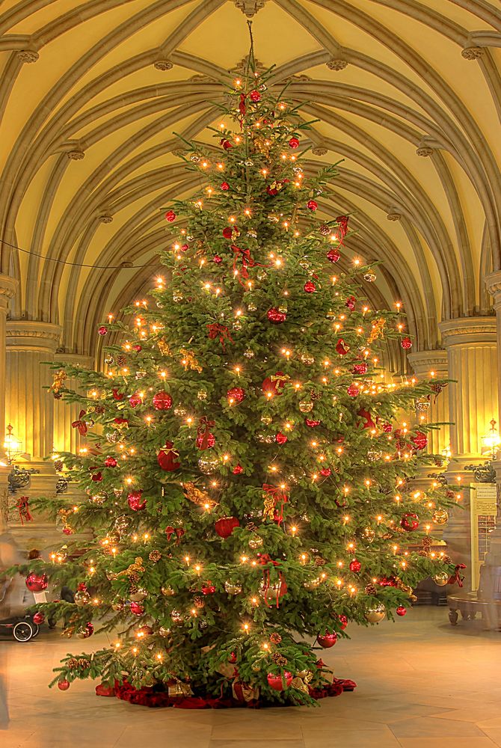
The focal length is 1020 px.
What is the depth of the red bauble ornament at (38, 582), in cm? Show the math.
Endpoints: (25, 583), (48, 583)
True size ≈ 15.6 cm
Apparent size = 48 - 25 = 23 px
Distance = focal length × true size / apparent size = 1020 × 15.6 / 23 = 691.8 cm
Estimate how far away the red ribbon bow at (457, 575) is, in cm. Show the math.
Endpoints: (462, 563), (458, 586)
True size ≈ 17.5 cm
Apparent size = √((462 - 458)² + (586 - 563)²) = 23 px
Distance = focal length × true size / apparent size = 1020 × 17.5 / 23 = 776.1 cm
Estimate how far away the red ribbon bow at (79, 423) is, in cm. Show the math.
Endpoints: (81, 410), (84, 435)
True size ≈ 19.1 cm
Apparent size = √((84 - 81)² + (435 - 410)²) = 25 px
Distance = focal length × true size / apparent size = 1020 × 19.1 / 25 = 779.3 cm
